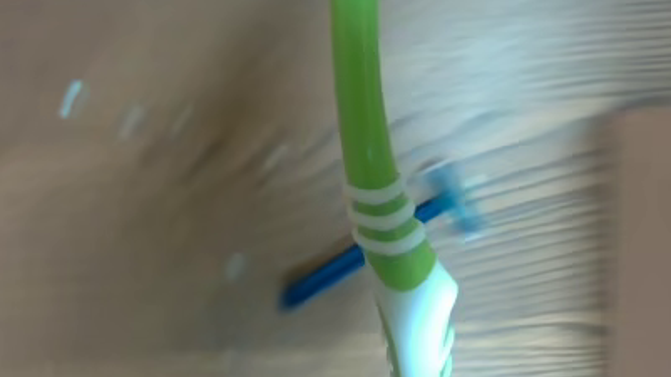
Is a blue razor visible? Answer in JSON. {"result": true}
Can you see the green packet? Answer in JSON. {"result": false}
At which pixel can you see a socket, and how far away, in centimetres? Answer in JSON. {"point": null, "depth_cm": null}
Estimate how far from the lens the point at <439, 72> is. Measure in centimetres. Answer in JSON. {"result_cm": 28.0}
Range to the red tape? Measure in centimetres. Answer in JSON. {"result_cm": null}
